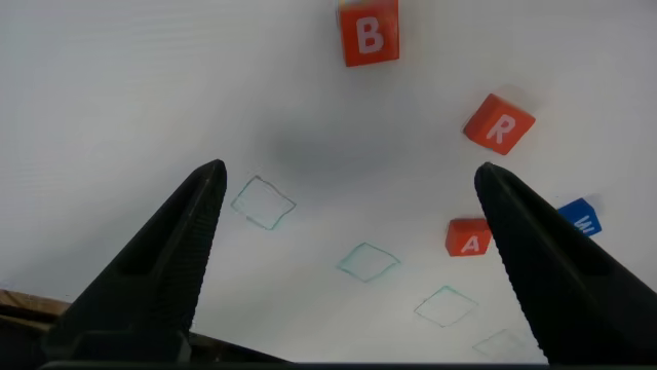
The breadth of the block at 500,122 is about 32 millimetres.
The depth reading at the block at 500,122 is 205 millimetres.
